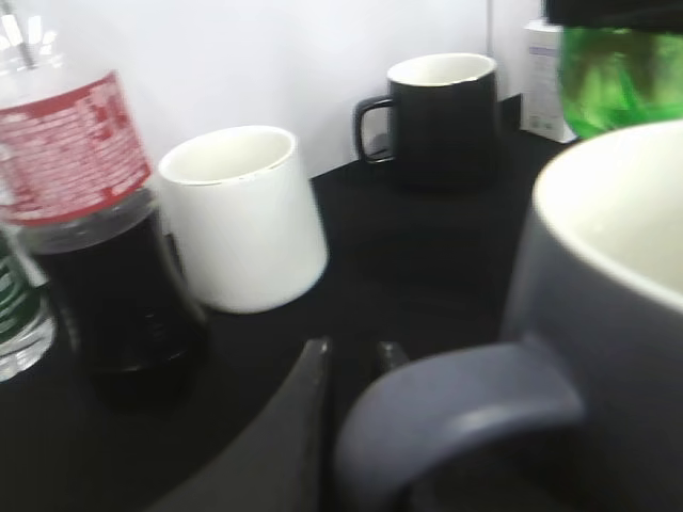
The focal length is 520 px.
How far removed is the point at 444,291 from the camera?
295 mm

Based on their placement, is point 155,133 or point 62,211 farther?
point 155,133

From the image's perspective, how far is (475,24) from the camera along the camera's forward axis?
505 millimetres

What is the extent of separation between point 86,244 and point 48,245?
1.4cm

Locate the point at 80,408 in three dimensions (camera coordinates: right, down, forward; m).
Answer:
(-0.126, 0.082, 0.255)

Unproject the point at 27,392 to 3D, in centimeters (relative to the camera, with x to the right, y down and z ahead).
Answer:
(-16.0, 7.8, 26.9)

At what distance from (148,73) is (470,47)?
0.308 metres

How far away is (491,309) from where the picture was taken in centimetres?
27.7

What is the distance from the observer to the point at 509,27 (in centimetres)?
53.3

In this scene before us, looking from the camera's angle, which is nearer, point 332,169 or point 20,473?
point 20,473

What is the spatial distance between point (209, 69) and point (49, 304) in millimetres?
188

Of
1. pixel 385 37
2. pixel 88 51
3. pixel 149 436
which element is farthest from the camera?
pixel 385 37

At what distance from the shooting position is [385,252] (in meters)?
0.336

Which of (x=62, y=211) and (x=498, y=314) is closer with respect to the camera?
(x=62, y=211)

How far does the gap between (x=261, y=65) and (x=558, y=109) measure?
246 mm

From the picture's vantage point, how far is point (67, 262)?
205mm

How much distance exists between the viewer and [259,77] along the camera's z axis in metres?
0.397

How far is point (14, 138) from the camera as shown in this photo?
0.176 metres

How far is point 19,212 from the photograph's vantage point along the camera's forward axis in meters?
0.191

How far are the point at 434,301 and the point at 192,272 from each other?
0.139m

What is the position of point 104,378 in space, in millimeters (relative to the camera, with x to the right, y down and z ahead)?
(-106, 62, 236)

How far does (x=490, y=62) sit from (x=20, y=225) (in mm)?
330

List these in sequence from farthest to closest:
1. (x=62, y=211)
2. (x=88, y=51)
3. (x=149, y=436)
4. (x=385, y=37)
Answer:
(x=385, y=37)
(x=88, y=51)
(x=149, y=436)
(x=62, y=211)
